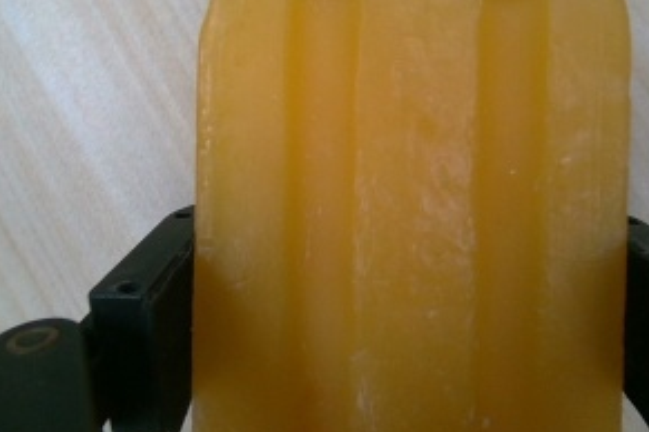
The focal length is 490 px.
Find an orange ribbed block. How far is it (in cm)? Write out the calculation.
Location: (413, 96)
Edges: (196, 214), (624, 221)
Apparent size = sqrt((624 - 196)**2 + (221 - 214)**2) = 428 px
True size ~ 6.5 cm
Depth = focal length * true size / apparent size = 490 * 6.5 / 428 = 7.4 cm
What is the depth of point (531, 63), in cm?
7.3
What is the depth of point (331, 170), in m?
0.07
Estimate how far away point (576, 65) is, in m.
0.07
